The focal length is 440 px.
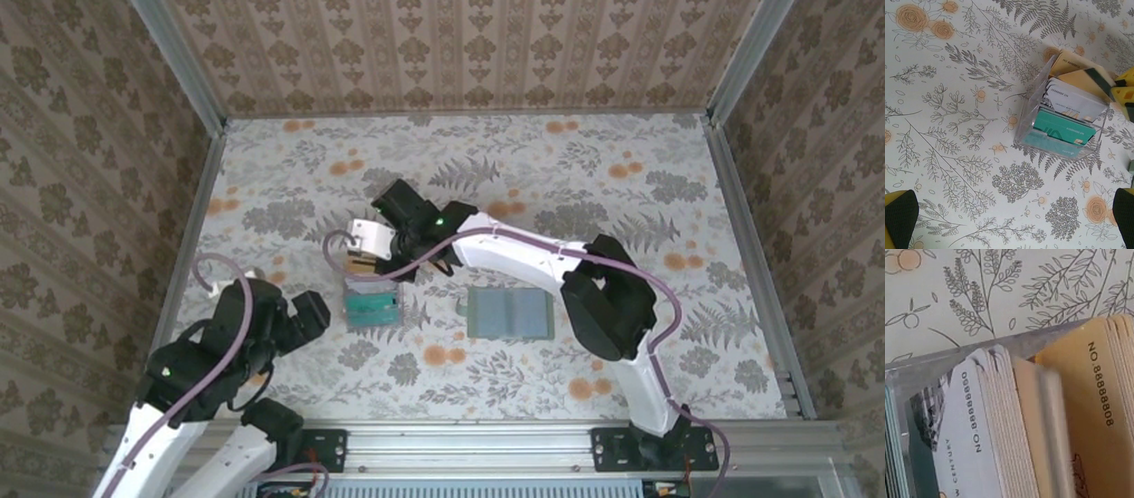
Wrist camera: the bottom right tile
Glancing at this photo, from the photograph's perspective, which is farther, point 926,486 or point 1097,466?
point 926,486

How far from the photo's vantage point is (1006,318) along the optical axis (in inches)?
8.07

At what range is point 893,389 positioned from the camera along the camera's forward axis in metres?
0.141

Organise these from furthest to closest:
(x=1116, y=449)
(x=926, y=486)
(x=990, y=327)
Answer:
(x=990, y=327), (x=926, y=486), (x=1116, y=449)

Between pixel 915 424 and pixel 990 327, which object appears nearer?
pixel 915 424

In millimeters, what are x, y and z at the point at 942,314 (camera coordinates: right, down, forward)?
(-29, -26, 205)

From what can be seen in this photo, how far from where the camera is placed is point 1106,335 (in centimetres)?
12.3

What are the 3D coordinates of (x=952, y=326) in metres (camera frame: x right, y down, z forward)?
(-0.025, -0.020, 0.203)

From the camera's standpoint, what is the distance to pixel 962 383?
0.446 feet

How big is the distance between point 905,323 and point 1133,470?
12.8 centimetres

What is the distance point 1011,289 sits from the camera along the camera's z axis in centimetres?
20.9

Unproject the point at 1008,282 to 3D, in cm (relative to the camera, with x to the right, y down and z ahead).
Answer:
(0.0, -4.2, 21.0)

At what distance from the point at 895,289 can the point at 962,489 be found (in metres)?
0.108

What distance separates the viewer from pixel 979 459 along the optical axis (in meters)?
0.129

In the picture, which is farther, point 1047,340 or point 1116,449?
point 1047,340

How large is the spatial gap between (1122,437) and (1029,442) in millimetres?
28

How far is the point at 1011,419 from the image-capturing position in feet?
0.417

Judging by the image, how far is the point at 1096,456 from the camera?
123 mm

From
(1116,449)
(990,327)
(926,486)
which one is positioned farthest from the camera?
(990,327)

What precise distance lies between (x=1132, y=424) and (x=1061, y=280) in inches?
4.39

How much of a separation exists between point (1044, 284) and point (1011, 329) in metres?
0.028

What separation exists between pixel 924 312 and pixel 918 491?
93 millimetres

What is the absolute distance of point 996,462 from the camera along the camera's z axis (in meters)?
0.124
